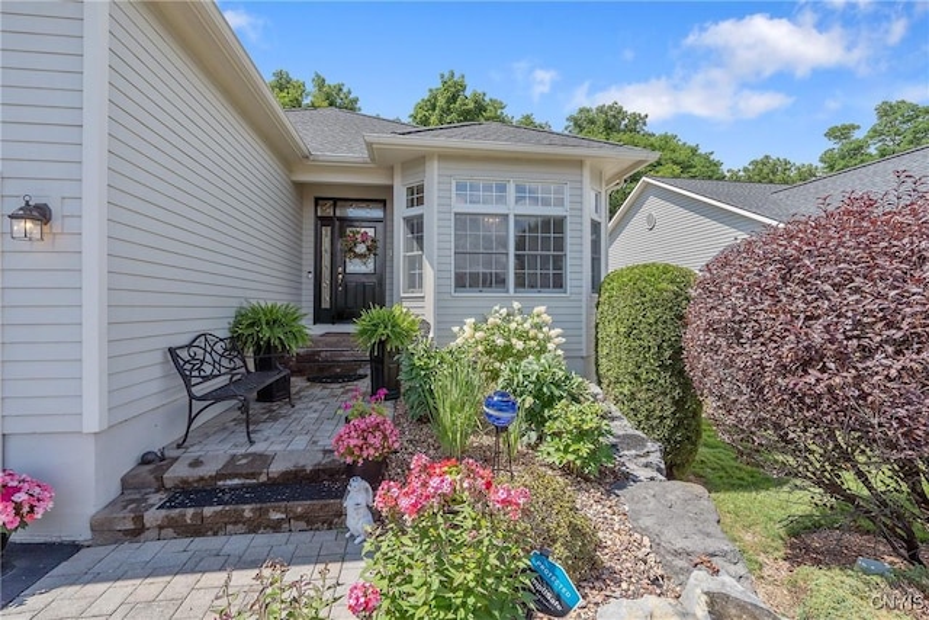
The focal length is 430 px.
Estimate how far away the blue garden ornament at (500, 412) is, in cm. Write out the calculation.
Opposite edges: (500, 390), (500, 429)
Physical span: about 25.5 cm
Span in the image = 429 - 390 = 39 px
Distance = focal length * physical span / span in the image = 430 * 25.5 / 39 = 281.2 cm
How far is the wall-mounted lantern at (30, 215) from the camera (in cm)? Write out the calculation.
Opposite edges: (28, 194), (28, 240)
Physical span: about 27.9 cm
Span in the image = 240 - 194 = 46 px
Distance = focal length * physical span / span in the image = 430 * 27.9 / 46 = 260.8 cm
